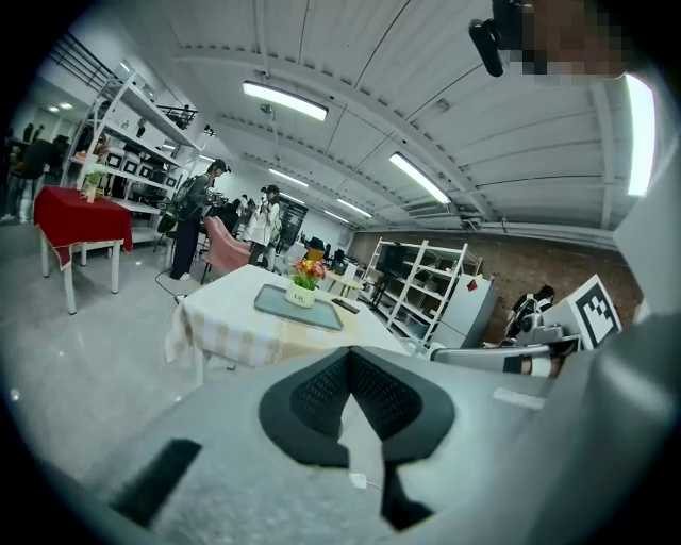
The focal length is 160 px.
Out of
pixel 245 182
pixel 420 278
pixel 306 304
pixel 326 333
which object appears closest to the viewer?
pixel 326 333

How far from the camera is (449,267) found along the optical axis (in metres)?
3.161

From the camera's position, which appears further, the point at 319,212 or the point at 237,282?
the point at 319,212

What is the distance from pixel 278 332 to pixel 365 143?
10.105ft

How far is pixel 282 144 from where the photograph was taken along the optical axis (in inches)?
110.20

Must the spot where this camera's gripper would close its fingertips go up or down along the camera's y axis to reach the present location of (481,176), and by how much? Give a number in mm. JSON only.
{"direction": "up", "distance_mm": 1457}

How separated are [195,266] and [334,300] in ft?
9.228

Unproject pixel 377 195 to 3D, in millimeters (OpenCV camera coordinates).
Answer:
(891, -2116, 4264)

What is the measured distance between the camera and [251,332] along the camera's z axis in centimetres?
36.9

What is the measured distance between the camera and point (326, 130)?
7.596 feet

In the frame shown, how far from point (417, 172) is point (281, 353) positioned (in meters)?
2.542

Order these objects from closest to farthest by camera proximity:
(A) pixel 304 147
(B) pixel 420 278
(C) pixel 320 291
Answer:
(C) pixel 320 291 → (A) pixel 304 147 → (B) pixel 420 278

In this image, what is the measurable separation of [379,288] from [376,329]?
130.19 inches

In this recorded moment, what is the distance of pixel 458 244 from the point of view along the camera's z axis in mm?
3114

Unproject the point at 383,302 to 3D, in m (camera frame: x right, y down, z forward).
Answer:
(1.065, 0.922, 4.399)

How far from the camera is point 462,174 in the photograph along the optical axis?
1898 millimetres

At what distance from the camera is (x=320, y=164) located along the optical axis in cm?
365.7

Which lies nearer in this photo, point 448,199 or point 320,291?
point 320,291

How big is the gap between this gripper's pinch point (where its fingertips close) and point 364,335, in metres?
0.570

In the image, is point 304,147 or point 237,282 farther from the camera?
point 304,147

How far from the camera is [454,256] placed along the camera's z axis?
8.847 ft

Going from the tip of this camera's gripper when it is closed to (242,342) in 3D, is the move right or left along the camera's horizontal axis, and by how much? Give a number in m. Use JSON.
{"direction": "left", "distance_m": 0.283}

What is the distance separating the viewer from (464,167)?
5.958 feet

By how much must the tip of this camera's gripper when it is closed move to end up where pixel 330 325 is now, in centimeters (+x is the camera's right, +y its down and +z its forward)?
(-6.7, 15.9, 48.7)

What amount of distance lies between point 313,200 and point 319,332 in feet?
18.475

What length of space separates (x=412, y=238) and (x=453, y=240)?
1.410 m

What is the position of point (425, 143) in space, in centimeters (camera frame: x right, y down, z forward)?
(102.4, -164.1, 163.2)
